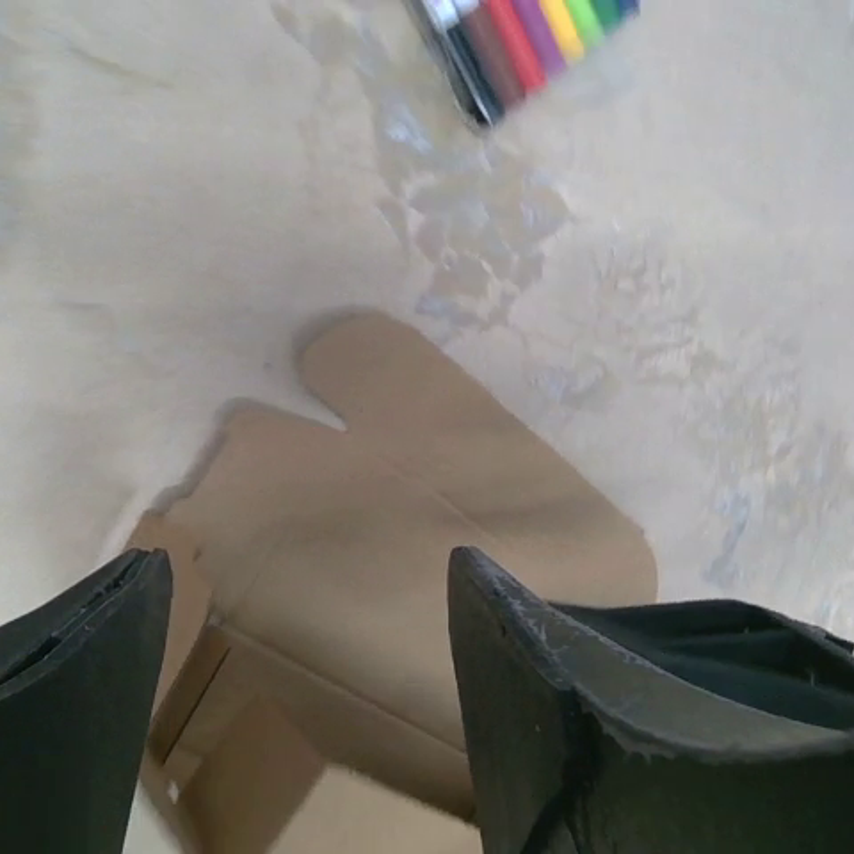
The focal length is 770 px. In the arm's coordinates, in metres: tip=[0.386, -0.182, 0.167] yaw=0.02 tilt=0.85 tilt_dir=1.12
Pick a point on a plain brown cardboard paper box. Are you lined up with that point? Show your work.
Plain brown cardboard paper box: at (326, 515)
Spot straight below the gripper: (141, 468)
Error right in the picture ≈ 0.075 m
Error up in the picture ≈ -0.023 m
Picture right, in the arm's axes = (cos(yaw), sin(yaw)) = (cos(0.02), sin(0.02)) = (1.000, 0.020)
Picture up, in the arm's axes = (-sin(yaw), cos(yaw)) = (-0.020, 1.000)
Move = error right · picture right + error up · picture up = 0.075 · (1.000, 0.020) + (-0.023) · (-0.020, 1.000) = (0.075, -0.021) m
Target = tip + move = (0.386, -0.182) + (0.075, -0.021) = (0.461, -0.203) m
Distance to move = √(0.075² + (-0.021)²) = 0.078 m
Lined up (within 0.02 m)? 0.078 ≥ 0.02, so no
